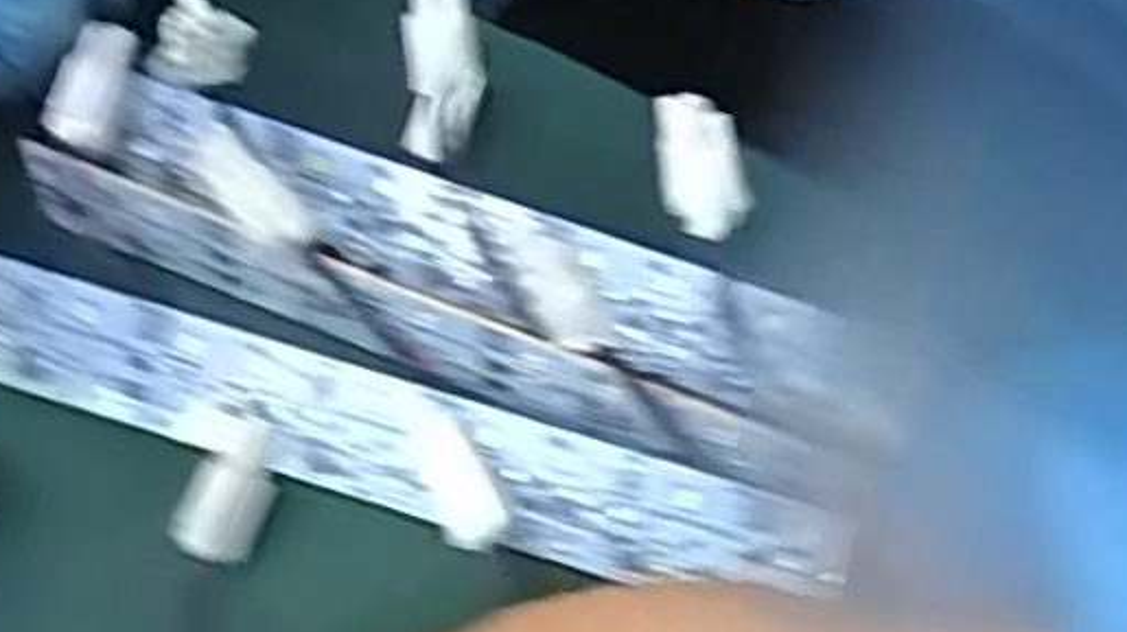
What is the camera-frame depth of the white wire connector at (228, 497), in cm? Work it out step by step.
Edge pixels: (264, 417), (194, 559)
Actual size parallel to the image plane: about 3.1 cm
Size in the image = sqrt((264 - 194)^2 + (559 - 417)^2) = 158 px
Focal length: about 1360 px
Depth = focal length * actual size / size in the image = 1360 * 3.1 / 158 = 26.7 cm
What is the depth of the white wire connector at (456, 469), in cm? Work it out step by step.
Edge pixels: (421, 415), (491, 548)
Actual size parallel to the image plane: about 2.9 cm
Size in the image = sqrt((491 - 421)^2 + (548 - 415)^2) = 150 px
Depth = focal length * actual size / size in the image = 1360 * 2.9 / 150 = 26.3 cm
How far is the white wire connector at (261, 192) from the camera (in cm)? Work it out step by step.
Edge pixels: (200, 139), (304, 247)
Actual size parallel to the image plane: about 2.9 cm
Size in the image = sqrt((304 - 200)^2 + (247 - 139)^2) = 150 px
Depth = focal length * actual size / size in the image = 1360 * 2.9 / 150 = 26.3 cm
